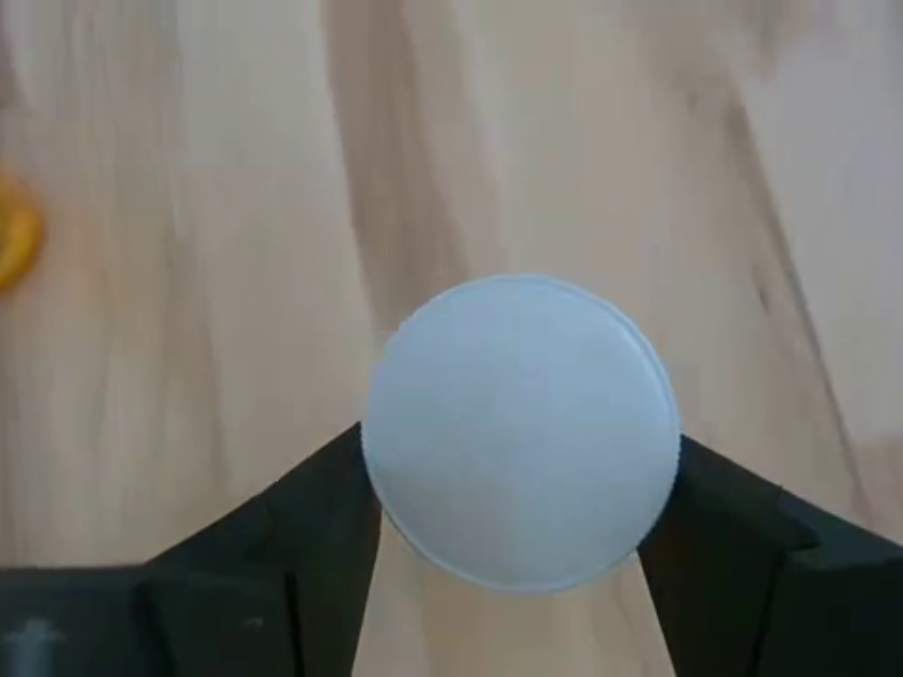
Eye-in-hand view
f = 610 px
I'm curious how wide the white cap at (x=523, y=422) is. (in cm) 4.4
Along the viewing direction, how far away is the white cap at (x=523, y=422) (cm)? 8.5
